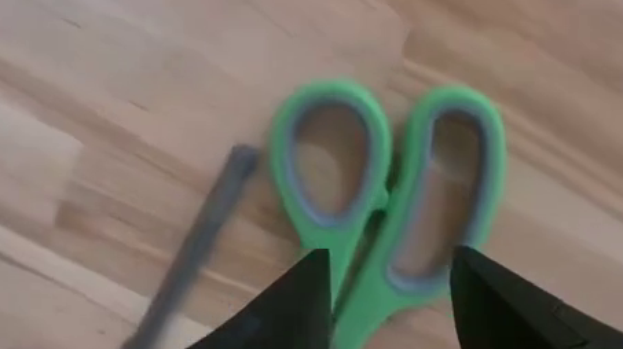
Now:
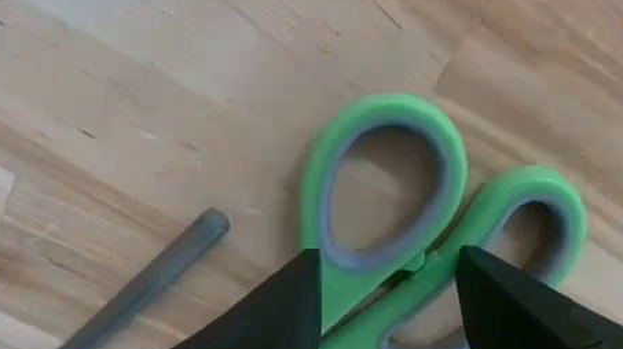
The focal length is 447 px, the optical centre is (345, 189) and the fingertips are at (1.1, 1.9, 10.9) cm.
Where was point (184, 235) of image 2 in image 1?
[222, 174]
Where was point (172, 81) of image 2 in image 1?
[204, 60]
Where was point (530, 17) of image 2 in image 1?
out of view
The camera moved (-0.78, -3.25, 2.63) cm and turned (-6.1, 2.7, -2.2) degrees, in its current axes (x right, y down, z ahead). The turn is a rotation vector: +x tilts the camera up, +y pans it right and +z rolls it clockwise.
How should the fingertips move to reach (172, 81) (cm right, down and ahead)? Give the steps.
In image 1: (204, 60)
Lens distortion: small
Corrected for the turn = (204, 60) rotated by (6.1, -2.7, 2.2) degrees = (181, -2)
Shift in y = -2 − 81 = -83 px
Pixels from centre = -2 − 189 = -191 px
Depth = (focal length × move down − pixels from centre × move ahead) / shift = (447 × (-3.25) − (-191) × 2.63) / (-83) = (-1452.75 − (-502.33)) / (-83) = -950.42 / (-83) = 11.5 cm
Right of the camera = (x − centre x) × depth / focal length = (172 − 345) × 11.5 / 447 = -4.5 cm
Down from the camera = (y − centre y) × depth / focal length = (81 − 189) × 11.5 / 447 = -2.8 cm
Offset = (right, down, depth) − fingertips = (-4.5, -2.8, 11.5) − (1.1, 1.9, 10.9) = (-5.6, -4.7, 0.6) cm
If I closed now, would that point be between the fingertips? no
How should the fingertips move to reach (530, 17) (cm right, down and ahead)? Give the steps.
In image 1: out of view, so can't triangulate
Depth by eye ≈ 10.6 cm
Right of the camera = (x − centre x) × depth / focal length = (530 − 345) × 10.6 / 447 = 4.4 cm
Down from the camera = (y − centre y) × depth / focal length = (17 − 189) × 10.6 / 447 = -4.1 cm
Offset = (right, down, depth) − fingertips = (4.4, -4.1, 10.6) − (1.1, 1.9, 10.9) = (3.3, -6.0, -0.3) cm
If I closed now, would that point be between the fingertips? no
